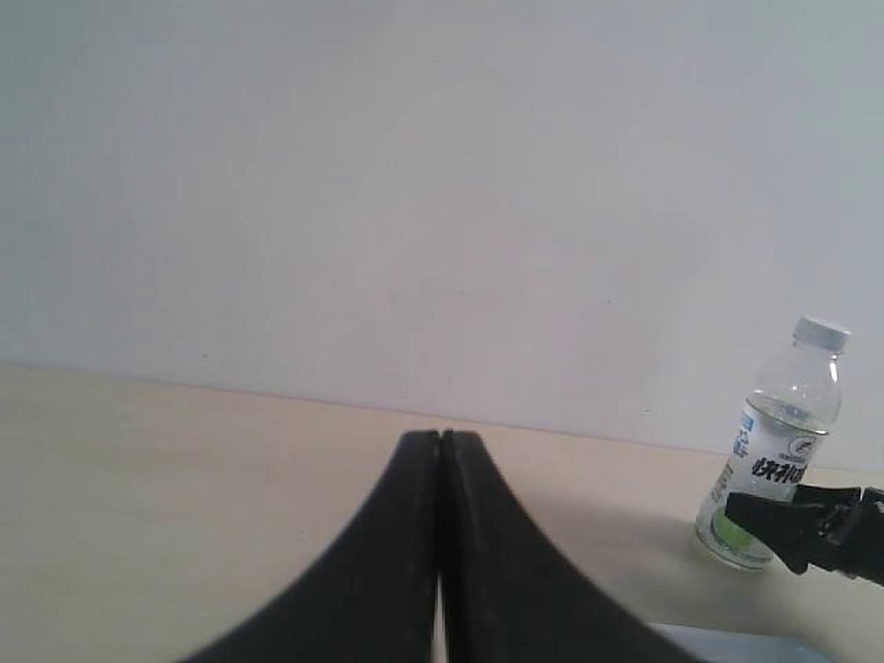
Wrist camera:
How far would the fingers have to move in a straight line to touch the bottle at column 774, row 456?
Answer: Approximately 44.5 cm.
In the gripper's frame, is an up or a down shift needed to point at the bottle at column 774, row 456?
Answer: Down.
